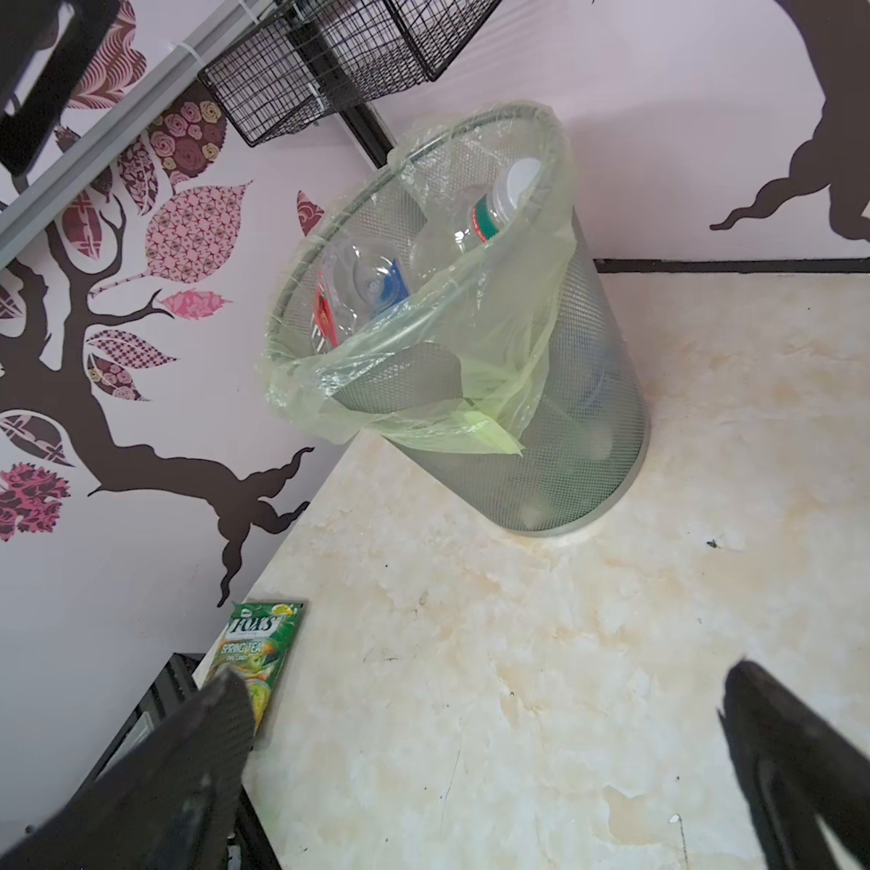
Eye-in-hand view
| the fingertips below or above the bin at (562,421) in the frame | below |
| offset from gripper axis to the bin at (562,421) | 6.3 cm to the right; 8.6 cm down |
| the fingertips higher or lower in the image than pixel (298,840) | higher |
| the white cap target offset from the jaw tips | 1.3 cm to the right; 5.8 cm up; 28.2 cm forward |
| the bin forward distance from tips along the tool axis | 26.9 cm |
